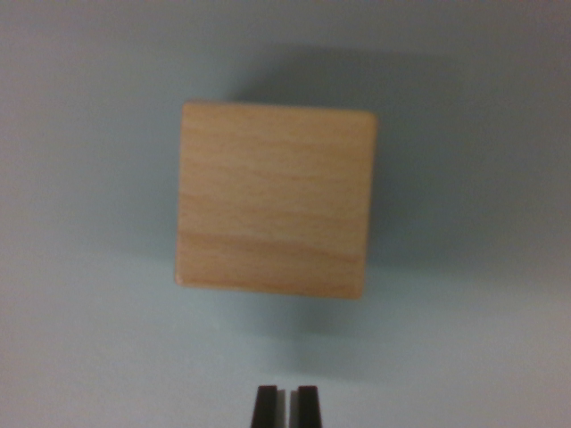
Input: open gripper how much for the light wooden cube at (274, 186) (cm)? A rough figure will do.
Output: Somewhere near 4 centimetres.
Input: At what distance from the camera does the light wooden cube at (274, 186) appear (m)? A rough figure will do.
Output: 0.12 metres.
